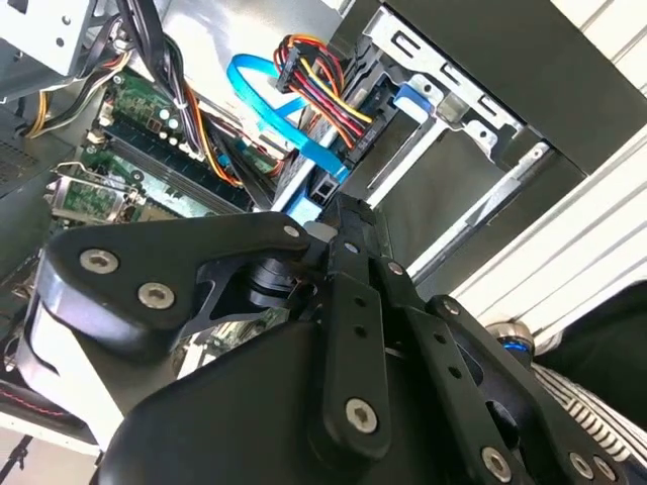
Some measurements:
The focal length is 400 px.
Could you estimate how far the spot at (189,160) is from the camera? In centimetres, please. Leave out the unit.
34.3
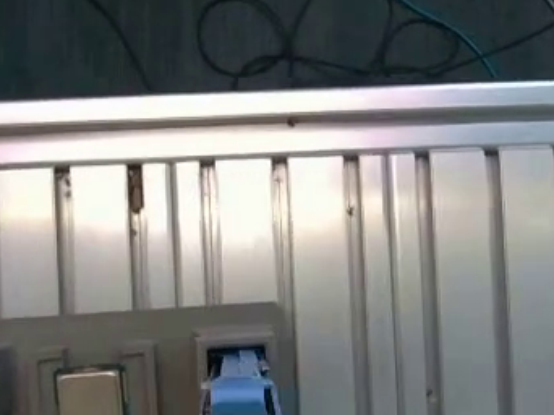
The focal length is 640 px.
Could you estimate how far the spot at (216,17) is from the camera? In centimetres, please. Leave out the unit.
124.8
